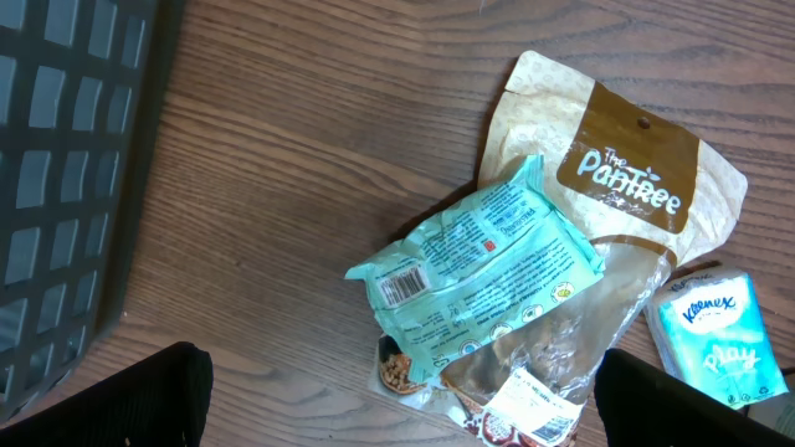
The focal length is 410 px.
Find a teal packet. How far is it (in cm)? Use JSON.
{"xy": [495, 260], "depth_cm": 21.4}
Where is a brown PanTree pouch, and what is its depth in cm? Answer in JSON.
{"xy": [644, 186], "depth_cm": 20.6}
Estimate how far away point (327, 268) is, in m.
0.272
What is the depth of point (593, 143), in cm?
21.0
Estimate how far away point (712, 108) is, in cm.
23.2
